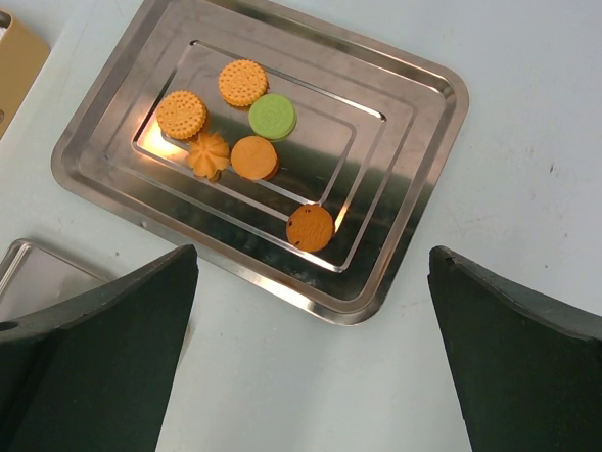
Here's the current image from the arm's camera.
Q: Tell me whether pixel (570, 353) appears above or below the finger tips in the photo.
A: below
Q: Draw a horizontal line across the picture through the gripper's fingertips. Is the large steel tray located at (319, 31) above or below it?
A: above
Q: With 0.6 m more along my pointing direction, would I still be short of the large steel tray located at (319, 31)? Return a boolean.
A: false
